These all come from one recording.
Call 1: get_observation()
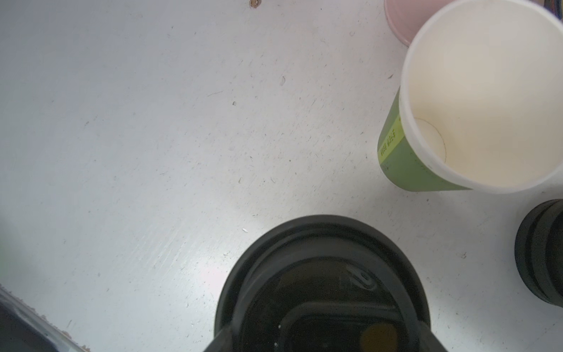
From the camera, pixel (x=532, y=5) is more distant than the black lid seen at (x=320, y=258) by 2.1 cm.
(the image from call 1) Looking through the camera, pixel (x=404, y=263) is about 9.0 cm away.
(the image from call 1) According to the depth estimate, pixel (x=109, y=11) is 26.2 cm from the camera.
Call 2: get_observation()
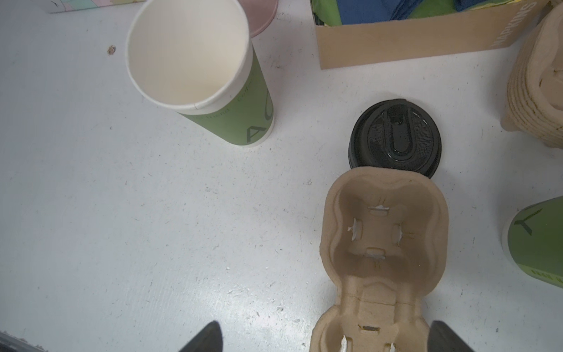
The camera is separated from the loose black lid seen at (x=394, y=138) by 21.6 cm.
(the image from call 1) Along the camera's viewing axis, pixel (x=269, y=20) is 24.5 cm out.
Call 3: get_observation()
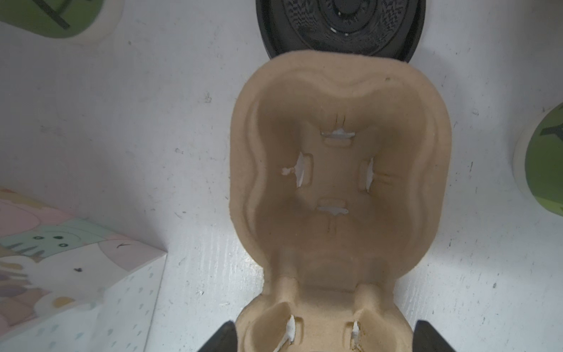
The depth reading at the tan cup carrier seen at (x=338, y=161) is 14.8 cm.
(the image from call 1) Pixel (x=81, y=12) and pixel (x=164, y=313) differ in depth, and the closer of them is pixel (x=164, y=313).
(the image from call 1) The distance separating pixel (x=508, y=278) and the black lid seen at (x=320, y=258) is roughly 22.2 cm.
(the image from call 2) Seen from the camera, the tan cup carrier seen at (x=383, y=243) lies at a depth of 22.2 cm.
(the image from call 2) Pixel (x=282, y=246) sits 24.6 cm from the camera.
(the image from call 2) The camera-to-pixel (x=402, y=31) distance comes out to 22.3 cm.
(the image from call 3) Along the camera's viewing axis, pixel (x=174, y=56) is 16.5 cm out.
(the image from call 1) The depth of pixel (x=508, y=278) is 18.5 cm.
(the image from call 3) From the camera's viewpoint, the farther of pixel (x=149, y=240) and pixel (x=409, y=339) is pixel (x=149, y=240).
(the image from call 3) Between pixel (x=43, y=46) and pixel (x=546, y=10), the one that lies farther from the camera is pixel (x=43, y=46).
